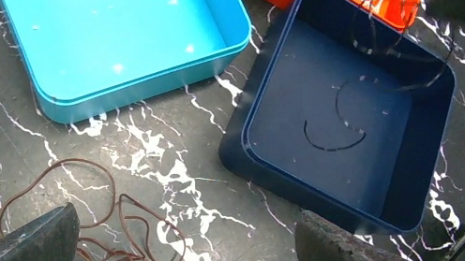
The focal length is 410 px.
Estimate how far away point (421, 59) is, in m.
0.404
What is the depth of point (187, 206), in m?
0.362
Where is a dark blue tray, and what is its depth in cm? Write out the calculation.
Pixel: (361, 184)
Endpoints: (303, 208), (393, 29)
Apparent size = sqrt((393 - 303)**2 + (208 - 29)**2) = 200 px
Physical size ~ 19.5 cm
Distance from the camera = focal length * physical size / apparent size = 410 * 19.5 / 200 = 40.0 cm
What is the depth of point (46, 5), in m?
0.355
